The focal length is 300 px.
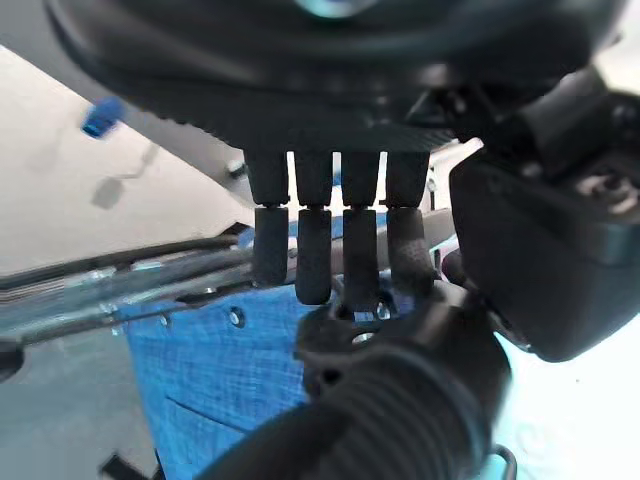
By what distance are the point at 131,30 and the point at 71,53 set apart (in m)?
0.01

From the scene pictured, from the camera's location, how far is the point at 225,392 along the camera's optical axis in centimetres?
32.8

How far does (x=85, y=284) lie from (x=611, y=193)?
1.047ft

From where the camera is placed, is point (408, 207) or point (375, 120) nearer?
point (375, 120)

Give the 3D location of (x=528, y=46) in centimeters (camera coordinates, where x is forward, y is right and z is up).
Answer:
(4.3, 2.7, 2.9)

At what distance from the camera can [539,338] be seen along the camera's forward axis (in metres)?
0.08

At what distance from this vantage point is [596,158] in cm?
5.3

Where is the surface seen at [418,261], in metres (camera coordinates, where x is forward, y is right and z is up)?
(0.113, 0.031, -0.005)

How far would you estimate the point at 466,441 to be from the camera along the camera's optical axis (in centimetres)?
7.2

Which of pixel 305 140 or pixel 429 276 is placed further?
pixel 429 276

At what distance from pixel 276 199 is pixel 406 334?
0.261 ft

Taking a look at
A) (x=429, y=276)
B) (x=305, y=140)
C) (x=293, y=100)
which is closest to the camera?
(x=293, y=100)

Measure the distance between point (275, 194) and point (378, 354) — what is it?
8.0 cm

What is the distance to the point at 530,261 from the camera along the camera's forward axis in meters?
0.07

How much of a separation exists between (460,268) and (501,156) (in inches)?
1.74

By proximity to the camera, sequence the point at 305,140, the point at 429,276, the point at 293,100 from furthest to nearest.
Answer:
the point at 429,276, the point at 305,140, the point at 293,100

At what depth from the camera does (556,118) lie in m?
0.05

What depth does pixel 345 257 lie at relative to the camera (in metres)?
0.12

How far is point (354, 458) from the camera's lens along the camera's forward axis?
59mm

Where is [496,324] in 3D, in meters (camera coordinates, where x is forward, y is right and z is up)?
(0.093, 0.049, -0.023)

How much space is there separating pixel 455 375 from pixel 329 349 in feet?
0.12

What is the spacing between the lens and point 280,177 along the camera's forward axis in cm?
12.7
